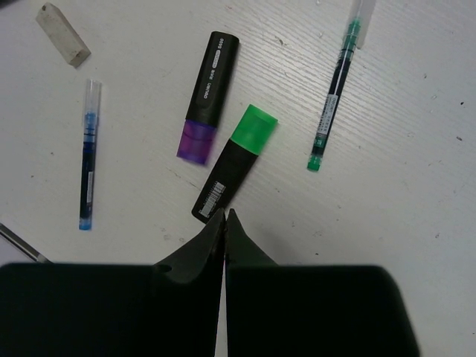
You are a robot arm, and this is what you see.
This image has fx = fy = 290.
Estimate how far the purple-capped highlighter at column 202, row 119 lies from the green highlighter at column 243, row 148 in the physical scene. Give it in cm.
4.1 cm
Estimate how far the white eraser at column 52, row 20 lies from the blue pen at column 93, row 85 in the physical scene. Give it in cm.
6.5 cm
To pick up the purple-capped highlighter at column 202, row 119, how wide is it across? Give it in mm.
25 mm
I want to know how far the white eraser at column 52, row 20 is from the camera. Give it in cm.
25.7 cm
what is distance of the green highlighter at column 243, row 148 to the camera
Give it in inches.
9.1 in
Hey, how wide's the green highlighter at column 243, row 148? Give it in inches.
1.0 in
